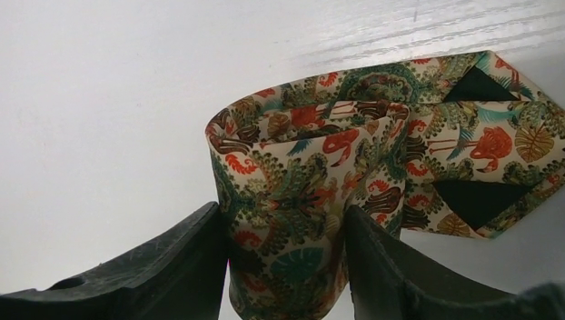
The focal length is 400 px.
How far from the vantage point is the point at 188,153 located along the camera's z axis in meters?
0.255

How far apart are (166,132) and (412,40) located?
165 mm

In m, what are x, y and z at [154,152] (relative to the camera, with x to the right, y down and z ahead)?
(-0.087, -0.005, 0.271)

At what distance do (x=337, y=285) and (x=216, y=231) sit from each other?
4.8 cm

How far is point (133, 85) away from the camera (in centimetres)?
27.0

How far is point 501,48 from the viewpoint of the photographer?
0.503 ft

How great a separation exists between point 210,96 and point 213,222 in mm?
128

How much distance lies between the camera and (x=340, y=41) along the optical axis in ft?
0.617

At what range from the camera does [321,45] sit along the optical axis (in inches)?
7.62

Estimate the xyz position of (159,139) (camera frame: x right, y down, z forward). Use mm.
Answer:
(-82, -14, 267)

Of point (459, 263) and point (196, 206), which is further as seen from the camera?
point (196, 206)

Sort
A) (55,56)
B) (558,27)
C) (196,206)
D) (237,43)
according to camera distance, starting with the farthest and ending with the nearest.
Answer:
(55,56)
(196,206)
(237,43)
(558,27)

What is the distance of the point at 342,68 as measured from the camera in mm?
190

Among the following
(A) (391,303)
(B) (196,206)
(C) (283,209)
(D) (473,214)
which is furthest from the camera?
(B) (196,206)

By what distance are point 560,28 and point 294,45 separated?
114 millimetres

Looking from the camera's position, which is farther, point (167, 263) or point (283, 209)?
point (283, 209)

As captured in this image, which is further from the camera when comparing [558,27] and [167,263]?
[558,27]

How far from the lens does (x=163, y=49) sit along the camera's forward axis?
0.249m

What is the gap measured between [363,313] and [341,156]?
45mm

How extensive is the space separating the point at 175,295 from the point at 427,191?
120 mm

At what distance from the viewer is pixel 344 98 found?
0.172 meters

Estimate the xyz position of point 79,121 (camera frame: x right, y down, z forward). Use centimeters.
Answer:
(-15.7, -3.0, 31.0)

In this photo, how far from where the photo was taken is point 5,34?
13.43 inches
